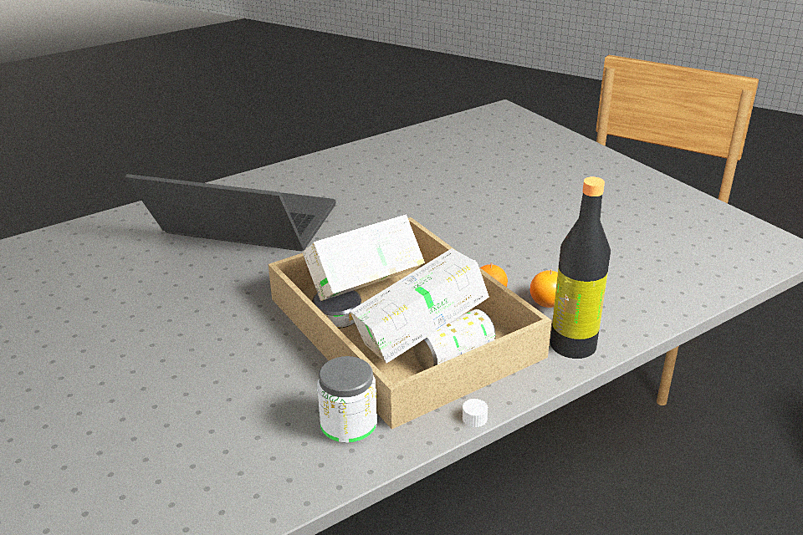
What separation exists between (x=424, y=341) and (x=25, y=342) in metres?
0.68

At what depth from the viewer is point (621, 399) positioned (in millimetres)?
2453

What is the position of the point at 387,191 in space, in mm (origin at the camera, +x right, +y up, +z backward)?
(-31, 169, -1865)

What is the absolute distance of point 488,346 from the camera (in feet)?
4.18

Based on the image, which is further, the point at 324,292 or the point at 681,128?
the point at 681,128

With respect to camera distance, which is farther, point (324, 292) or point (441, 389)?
point (324, 292)

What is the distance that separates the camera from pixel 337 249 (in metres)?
1.41

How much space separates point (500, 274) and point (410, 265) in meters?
0.16

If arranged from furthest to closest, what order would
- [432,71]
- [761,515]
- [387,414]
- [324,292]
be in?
[432,71]
[761,515]
[324,292]
[387,414]

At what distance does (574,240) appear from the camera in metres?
1.27

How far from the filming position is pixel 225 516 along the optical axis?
43.24 inches

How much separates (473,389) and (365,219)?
0.57 m

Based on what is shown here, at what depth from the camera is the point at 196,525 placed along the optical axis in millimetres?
1086

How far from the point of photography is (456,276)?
1.29m

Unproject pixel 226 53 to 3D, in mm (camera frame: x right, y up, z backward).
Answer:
(-1059, 1291, -5093)

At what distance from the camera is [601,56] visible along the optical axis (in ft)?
15.08

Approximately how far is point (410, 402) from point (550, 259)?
52.3 centimetres
